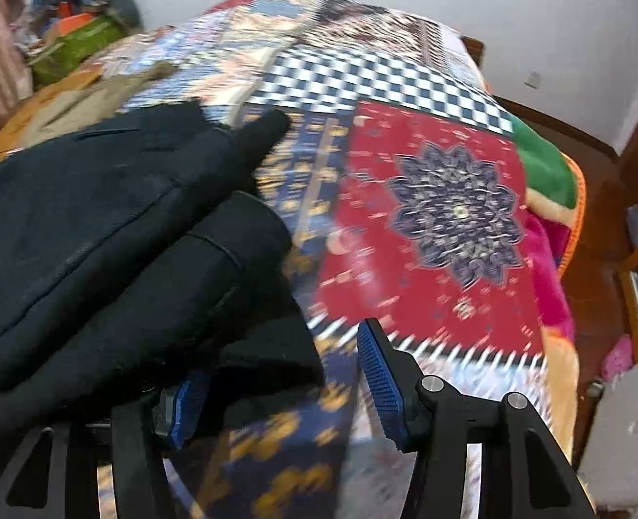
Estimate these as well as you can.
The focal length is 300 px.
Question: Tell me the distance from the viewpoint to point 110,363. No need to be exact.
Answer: 2 inches.

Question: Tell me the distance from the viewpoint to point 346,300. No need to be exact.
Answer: 6 inches.

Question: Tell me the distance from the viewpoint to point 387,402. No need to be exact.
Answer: 3 inches.

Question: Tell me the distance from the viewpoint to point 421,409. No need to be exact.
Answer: 3 inches.

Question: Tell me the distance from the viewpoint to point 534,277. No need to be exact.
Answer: 8 inches.

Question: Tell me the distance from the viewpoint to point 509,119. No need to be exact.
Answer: 10 inches.

